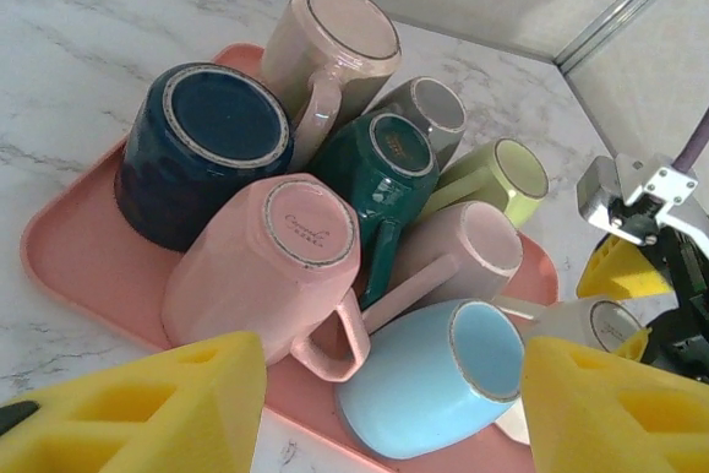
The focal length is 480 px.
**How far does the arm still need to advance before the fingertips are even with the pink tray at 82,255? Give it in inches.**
5.8 inches.

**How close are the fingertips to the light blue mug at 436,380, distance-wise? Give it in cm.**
16.3 centimeters.

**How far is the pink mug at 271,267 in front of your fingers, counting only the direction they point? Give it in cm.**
9.8 centimeters.

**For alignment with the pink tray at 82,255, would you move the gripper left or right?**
Left.

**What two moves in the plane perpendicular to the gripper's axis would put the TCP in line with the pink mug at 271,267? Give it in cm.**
Left: 5.4 centimeters, down: 5.1 centimeters.

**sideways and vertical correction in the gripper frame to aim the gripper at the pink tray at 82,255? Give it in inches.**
Left: 6.9 inches, down: 3.2 inches.

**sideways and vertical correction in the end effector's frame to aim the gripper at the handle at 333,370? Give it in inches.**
Left: 1.5 inches, down: 6.1 inches.

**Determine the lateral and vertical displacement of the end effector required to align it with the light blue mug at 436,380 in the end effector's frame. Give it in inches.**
Right: 0.8 inches, down: 4.9 inches.

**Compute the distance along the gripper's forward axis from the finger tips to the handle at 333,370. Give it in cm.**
13.5 centimeters.

